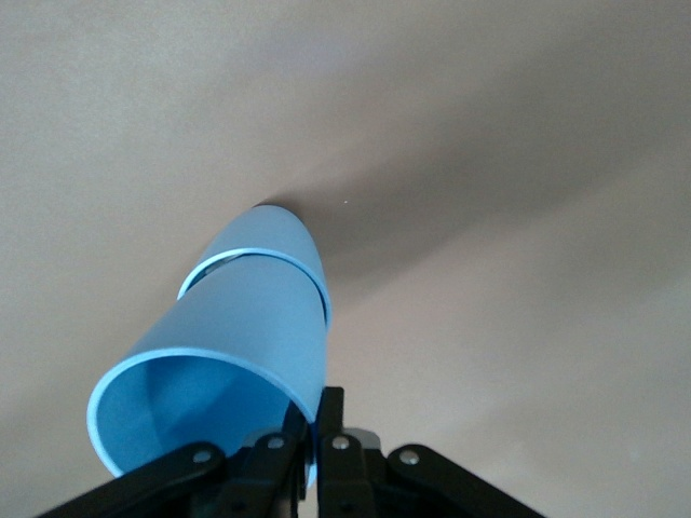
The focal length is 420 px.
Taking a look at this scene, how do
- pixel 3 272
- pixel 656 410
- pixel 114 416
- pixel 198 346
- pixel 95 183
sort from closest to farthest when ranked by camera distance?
pixel 198 346 < pixel 114 416 < pixel 95 183 < pixel 3 272 < pixel 656 410

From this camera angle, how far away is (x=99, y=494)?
0.095 metres

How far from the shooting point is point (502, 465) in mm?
450

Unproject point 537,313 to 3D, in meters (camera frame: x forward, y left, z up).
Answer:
(0.363, -0.165, -0.046)

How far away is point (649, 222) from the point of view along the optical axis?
1.091 feet

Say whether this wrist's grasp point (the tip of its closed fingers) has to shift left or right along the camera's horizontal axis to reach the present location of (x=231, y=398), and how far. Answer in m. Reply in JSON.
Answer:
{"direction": "left", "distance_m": 0.044}

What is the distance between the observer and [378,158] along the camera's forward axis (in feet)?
0.954

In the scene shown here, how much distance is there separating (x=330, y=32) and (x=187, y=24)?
8.5cm

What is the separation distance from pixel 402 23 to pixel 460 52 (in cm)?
4.2

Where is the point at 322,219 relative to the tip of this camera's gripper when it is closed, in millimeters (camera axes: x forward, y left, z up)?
(144, 8, 90)

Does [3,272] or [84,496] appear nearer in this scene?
[84,496]

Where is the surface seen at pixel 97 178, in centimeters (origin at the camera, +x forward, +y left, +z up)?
(28.0, 16.9, 5.6)

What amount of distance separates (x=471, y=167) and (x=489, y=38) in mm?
83

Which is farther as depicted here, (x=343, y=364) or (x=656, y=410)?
(x=656, y=410)

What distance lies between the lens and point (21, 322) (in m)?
0.323

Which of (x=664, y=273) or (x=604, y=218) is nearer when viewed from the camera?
(x=604, y=218)

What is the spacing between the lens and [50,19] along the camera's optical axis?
23.9cm

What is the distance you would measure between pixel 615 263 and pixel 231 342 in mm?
341

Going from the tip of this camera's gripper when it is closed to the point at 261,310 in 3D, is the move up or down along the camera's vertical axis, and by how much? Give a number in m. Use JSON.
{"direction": "up", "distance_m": 0.042}

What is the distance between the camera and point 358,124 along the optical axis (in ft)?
0.917

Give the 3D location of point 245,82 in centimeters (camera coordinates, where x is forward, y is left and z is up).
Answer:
(26.2, 6.5, 11.2)

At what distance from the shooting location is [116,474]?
142 mm

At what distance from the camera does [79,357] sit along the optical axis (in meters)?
0.342

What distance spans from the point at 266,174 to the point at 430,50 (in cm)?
13.4

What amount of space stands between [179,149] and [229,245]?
11.2cm

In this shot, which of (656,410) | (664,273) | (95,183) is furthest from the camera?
(656,410)

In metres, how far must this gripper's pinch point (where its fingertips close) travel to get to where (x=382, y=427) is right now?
0.268
